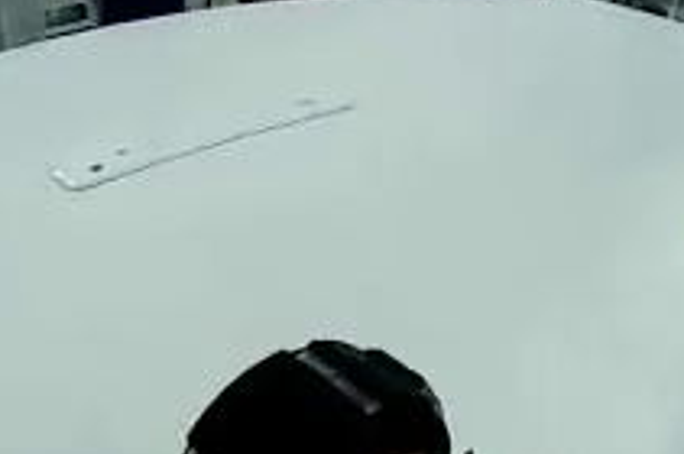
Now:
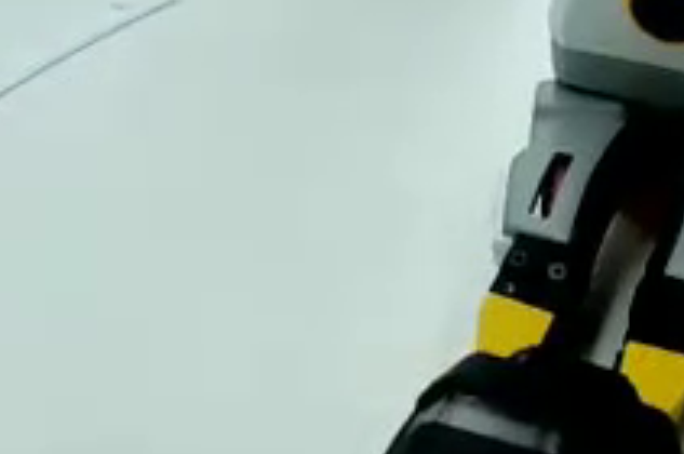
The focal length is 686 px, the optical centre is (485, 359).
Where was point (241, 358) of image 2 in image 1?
hidden
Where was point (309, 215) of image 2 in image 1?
[390, 282]
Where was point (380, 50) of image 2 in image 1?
[504, 176]
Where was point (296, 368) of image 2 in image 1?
hidden
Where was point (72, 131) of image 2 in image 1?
[251, 187]
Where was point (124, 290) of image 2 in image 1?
[247, 297]
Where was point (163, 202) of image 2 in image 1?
[295, 250]
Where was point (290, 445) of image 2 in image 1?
hidden
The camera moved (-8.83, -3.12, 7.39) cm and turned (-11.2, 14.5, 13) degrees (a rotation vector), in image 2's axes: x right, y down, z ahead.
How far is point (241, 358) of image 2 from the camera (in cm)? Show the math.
Same point in image 1: hidden, so can't triangulate
Depth by eye ≈ 19.9 cm
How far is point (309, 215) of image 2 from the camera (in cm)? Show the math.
Same point in image 1: (390, 282)
Lens distortion: too large to triangulate
Depth by eye ≈ 25.5 cm
